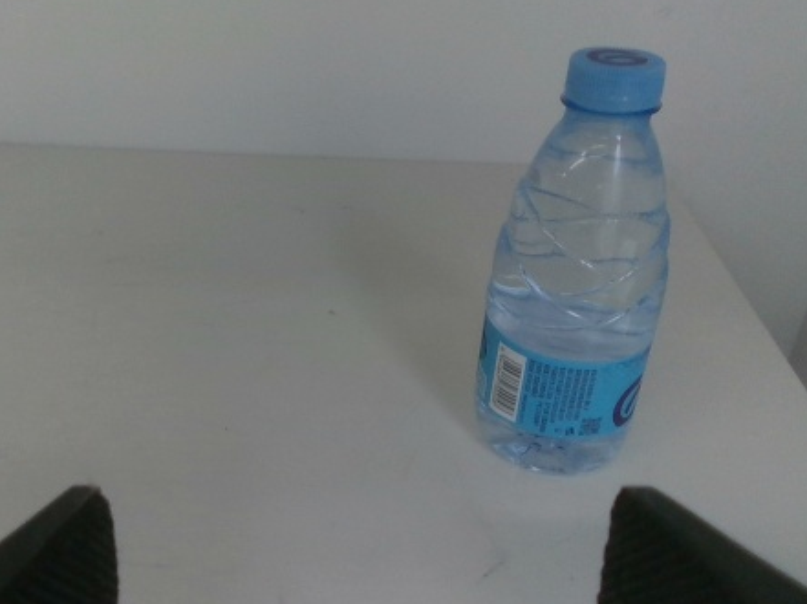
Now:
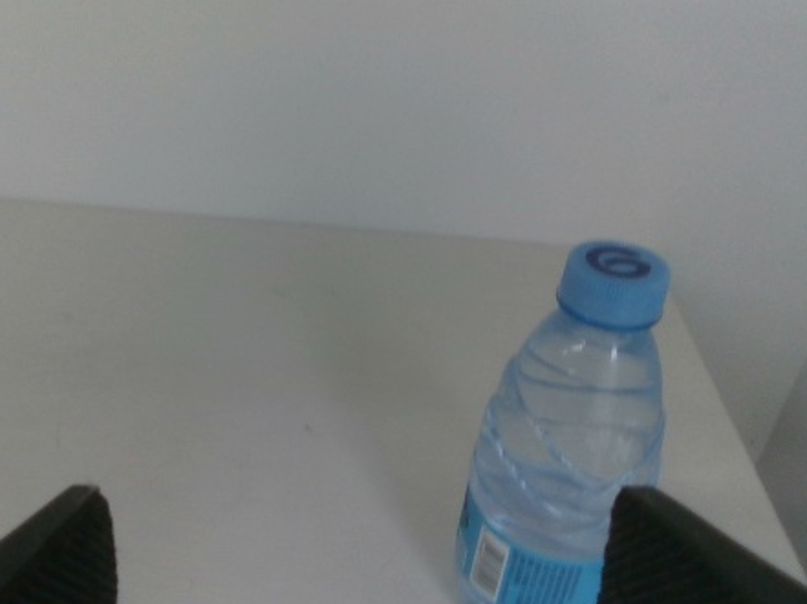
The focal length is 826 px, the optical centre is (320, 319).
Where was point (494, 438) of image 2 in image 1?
[507, 252]
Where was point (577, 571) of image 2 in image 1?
[592, 373]
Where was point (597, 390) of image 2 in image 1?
[602, 180]
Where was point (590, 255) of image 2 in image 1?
[590, 54]
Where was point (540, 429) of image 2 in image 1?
[550, 229]
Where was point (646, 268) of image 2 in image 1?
[644, 60]
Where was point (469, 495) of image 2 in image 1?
[486, 321]
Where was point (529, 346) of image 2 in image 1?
[540, 155]
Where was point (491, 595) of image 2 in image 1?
[510, 415]
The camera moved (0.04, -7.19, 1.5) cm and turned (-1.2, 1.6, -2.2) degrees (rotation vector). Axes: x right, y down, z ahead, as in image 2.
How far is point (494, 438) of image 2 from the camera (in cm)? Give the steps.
Match in image 1: (507, 252)
Lens distortion: small
Corrected for the turn = (507, 252) rotated by (1.2, -1.6, 2.2) degrees = (486, 242)
Shift in y = 242 - 438 = -196 px
Pixels from centre = 242 - 319 = -77 px
Depth = (focal length * move down - pixels from centre * move ahead) / shift = (826 * (-7.19) - (-77) * 1.5) / (-196) = (-5938.94 - (-115.5)) / (-196) = -5823.44 / (-196) = 29.7 cm
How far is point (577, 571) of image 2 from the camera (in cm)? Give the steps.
Match in image 1: (592, 373)
Lens distortion: small
Corrected for the turn = (592, 373) rotated by (1.2, -1.6, 2.2) degrees = (564, 365)
Shift in y = 365 - 571 = -206 px
Pixels from centre = 365 - 319 = 46 px
Depth = (focal length * move down - pixels from centre * move ahead) / shift = (826 * (-7.19) - 46 * 1.5) / (-206) = (-5938.94 - 69) / (-206) = -6007.94 / (-206) = 29.2 cm
